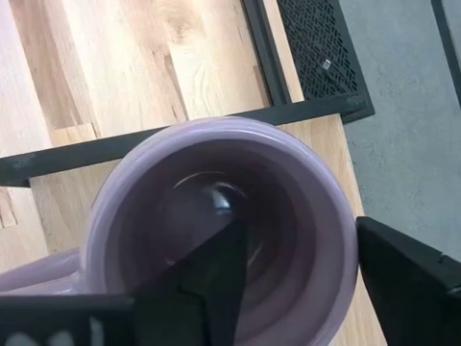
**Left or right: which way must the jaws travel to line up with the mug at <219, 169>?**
left

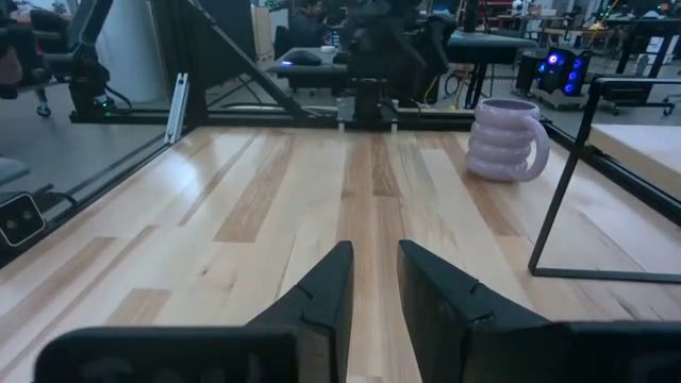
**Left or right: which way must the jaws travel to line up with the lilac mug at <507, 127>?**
right

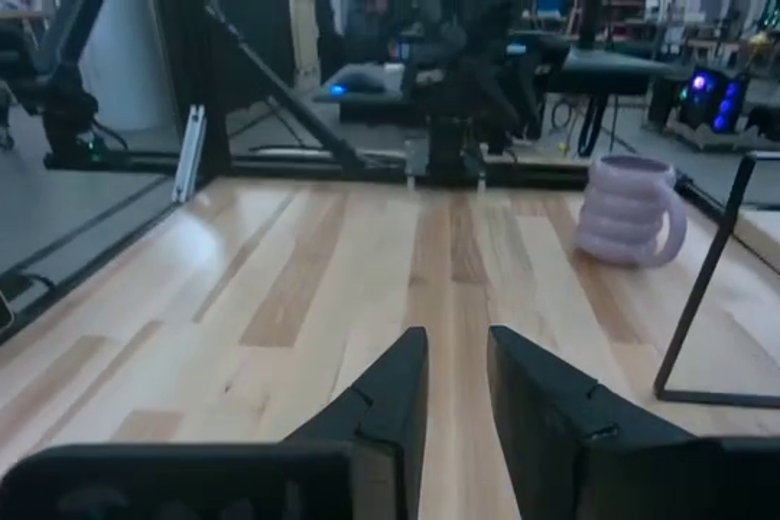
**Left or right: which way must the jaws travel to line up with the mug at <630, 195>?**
right

